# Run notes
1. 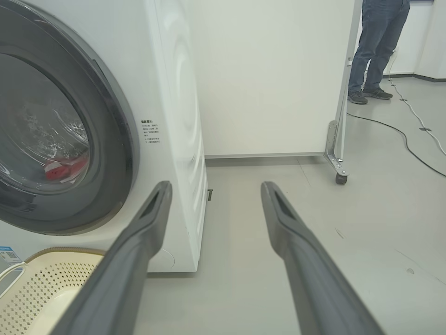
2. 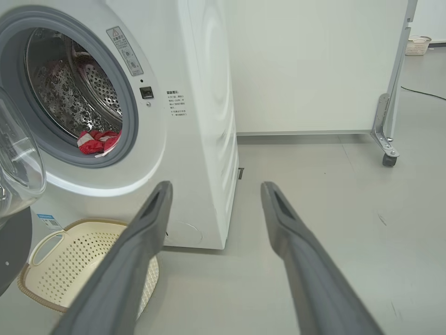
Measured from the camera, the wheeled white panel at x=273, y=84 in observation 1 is 37 inches away.
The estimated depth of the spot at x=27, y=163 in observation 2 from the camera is 13 inches.
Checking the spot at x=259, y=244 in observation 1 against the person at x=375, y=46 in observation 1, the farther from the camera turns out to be the person at x=375, y=46 in observation 1.
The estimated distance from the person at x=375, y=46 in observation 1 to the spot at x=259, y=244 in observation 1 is 97 inches.
